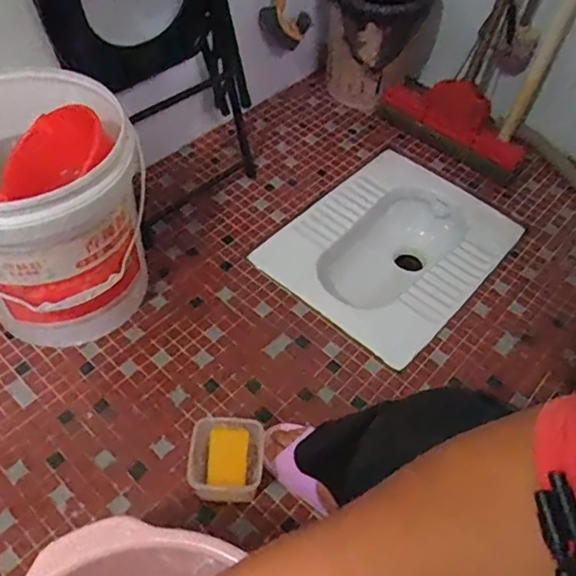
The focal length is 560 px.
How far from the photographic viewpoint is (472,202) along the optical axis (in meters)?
1.224

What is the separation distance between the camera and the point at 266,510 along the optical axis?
819mm

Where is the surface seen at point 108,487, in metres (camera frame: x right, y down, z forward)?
(-0.266, 0.295, 0.826)

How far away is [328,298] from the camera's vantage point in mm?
1057

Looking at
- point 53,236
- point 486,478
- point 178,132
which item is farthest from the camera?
point 178,132

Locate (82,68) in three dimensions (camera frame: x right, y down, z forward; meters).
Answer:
(-0.330, -0.353, 0.896)

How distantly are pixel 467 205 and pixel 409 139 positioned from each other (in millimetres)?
217

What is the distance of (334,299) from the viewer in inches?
41.74

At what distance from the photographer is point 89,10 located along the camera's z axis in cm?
84.8

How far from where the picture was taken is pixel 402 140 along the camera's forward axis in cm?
131.0

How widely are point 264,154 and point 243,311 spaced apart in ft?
1.344

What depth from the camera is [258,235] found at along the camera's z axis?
115.7 cm

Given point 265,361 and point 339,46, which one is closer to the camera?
point 265,361

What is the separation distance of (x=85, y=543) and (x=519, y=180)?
1089mm

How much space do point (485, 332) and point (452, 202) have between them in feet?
1.136

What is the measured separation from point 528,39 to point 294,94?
543 mm

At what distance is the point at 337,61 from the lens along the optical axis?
1.289 metres

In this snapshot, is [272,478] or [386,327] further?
[386,327]

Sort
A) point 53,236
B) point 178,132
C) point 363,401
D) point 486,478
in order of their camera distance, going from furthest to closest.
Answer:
point 178,132, point 363,401, point 53,236, point 486,478

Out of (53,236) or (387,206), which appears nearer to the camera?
(53,236)

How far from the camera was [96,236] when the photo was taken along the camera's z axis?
2.663 ft

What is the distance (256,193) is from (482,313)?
0.525 meters

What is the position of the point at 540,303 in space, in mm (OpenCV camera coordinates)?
(490, 31, 1077)
